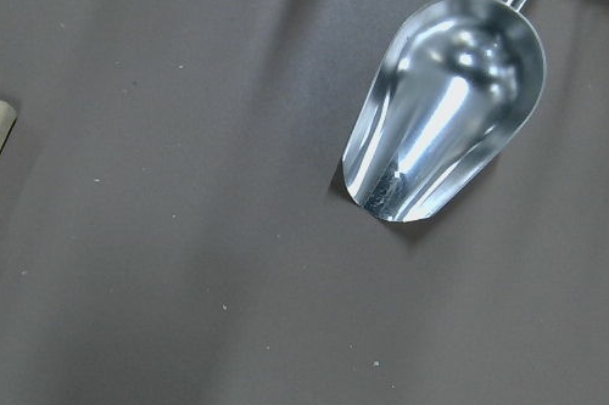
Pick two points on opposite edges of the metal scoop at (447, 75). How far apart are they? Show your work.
Real size ≈ 9.6 cm
Endpoints: (388, 47), (529, 114)
Size in the image = sqrt((529 - 388)^2 + (114 - 47)^2) = 156 px
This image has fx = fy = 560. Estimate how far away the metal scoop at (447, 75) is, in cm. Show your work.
Depth = focal length * real size / size in the image = 560 * 9.6 / 156 = 34.5 cm
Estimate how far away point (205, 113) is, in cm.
38.2
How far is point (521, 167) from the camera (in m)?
0.39
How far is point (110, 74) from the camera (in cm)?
38.3
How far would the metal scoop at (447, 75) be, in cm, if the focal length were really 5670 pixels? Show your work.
Depth = focal length * real size / size in the image = 5670 * 9.6 / 156 = 348.9 cm
